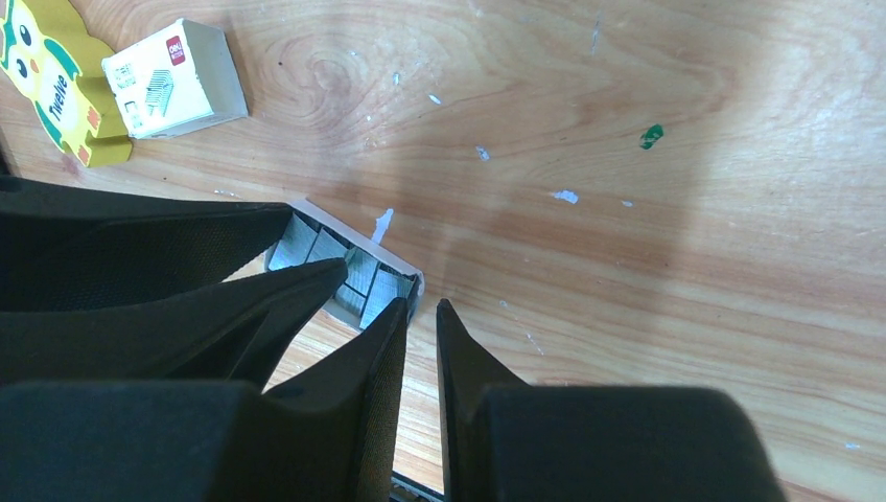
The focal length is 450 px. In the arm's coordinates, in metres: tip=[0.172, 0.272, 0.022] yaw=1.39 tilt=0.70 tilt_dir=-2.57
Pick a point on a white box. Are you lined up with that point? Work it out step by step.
White box: at (173, 81)
Spot straight below the gripper: (429, 300)
Error right in the image: about -0.094 m
Error up in the image: about 0.069 m
Image right, in the arm's axes = (cos(yaw), sin(yaw)) = (cos(1.39), sin(1.39)) = (0.180, 0.984)
Image up, in the arm's axes = (-sin(yaw), cos(yaw)) = (-0.984, 0.180)
Move = error right * image right + error up * image up = -0.094 * (0.180, 0.984) + 0.069 * (-0.984, 0.180) = (-0.085, -0.080) m
New position = tip + move = (0.172, 0.272) + (-0.085, -0.080) = (0.087, 0.192) m
Length of the move = sqrt((-0.085)^2 + (-0.080)^2) = 0.117 m
Lined up (within 0.02 m)? 0.117 >= 0.02, so no
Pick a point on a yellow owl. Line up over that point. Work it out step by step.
Yellow owl: at (50, 58)
Spot straight below the gripper: (429, 300)
Error right in the image: about -0.173 m
Error up in the image: about 0.078 m
Image right, in the arm's axes = (cos(yaw), sin(yaw)) = (cos(1.39), sin(1.39)) = (0.180, 0.984)
Image up, in the arm's axes = (-sin(yaw), cos(yaw)) = (-0.984, 0.180)
Move = error right * image right + error up * image up = -0.173 * (0.180, 0.984) + 0.078 * (-0.984, 0.180) = (-0.108, -0.156) m
New position = tip + move = (0.172, 0.272) + (-0.108, -0.156) = (0.064, 0.116) m
Length of the move = sqrt((-0.108)^2 + (-0.156)^2) = 0.190 m
Lined up to begin with (within 0.02 m)? 0.190 >= 0.02, so no
